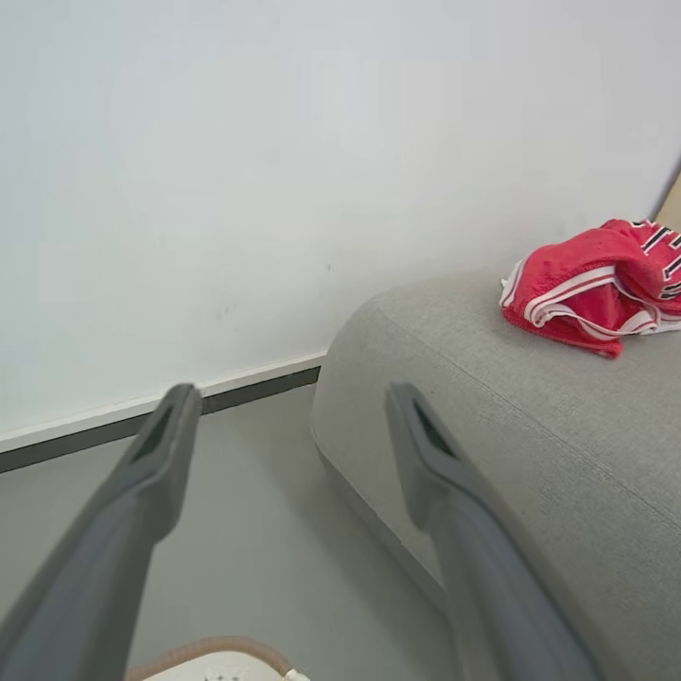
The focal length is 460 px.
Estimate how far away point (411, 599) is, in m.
0.599
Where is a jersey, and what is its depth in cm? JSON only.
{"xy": [606, 288], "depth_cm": 43.0}
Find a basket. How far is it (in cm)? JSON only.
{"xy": [189, 652], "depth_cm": 38.1}
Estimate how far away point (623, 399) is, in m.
0.408
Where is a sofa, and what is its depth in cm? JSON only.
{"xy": [619, 492], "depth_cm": 35.9}
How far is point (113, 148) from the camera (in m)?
0.535
